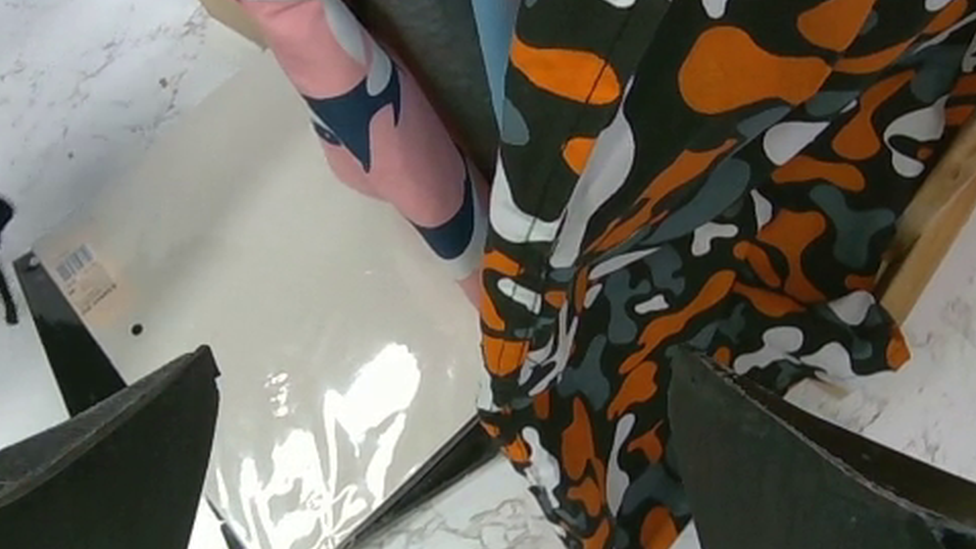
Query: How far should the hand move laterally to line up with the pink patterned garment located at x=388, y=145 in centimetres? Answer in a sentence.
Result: The lateral shift required before the jaws line up with the pink patterned garment is 1.9 cm left.
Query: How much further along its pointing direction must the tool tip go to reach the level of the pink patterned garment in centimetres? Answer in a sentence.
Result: Projected onto the approach axis, the distance from the fingertips to the pink patterned garment comes to 13.7 cm.
